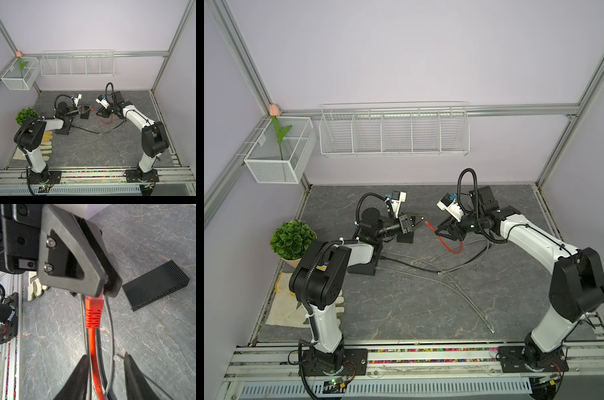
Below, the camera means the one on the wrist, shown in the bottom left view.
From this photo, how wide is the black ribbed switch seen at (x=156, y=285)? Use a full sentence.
The real width of the black ribbed switch seen at (x=156, y=285) is roughly 7.1 cm.
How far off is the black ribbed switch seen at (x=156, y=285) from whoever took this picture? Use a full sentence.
Relative to the camera, the black ribbed switch seen at (x=156, y=285) sits at a depth of 26.4 cm.
